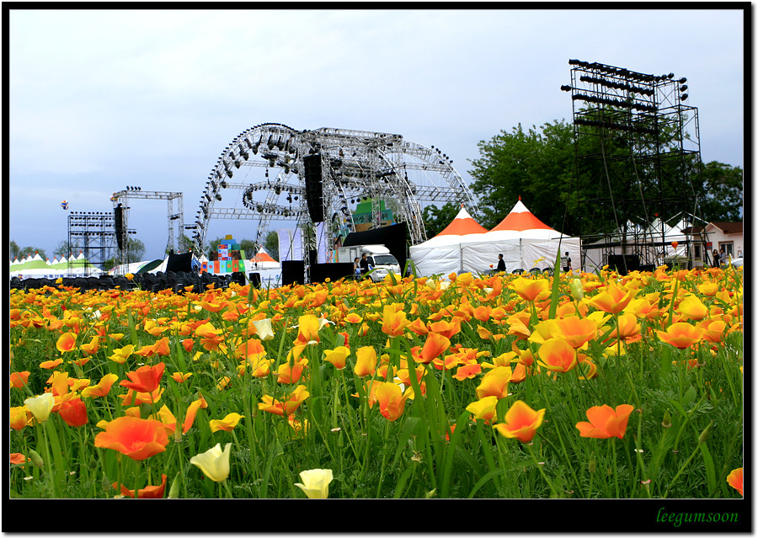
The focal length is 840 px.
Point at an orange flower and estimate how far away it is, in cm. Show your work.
Position in the image: (134, 437)
Endpoints: (95, 436), (168, 439)
Size in the image = sqrt((168 - 95)^2 + (439 - 436)^2) = 73 px
Actual size: about 6.5 cm
Depth = focal length * actual size / size in the image = 840 * 6.5 / 73 = 74.8 cm
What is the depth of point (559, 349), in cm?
77.8
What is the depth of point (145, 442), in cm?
75.7
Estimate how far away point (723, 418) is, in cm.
81.9
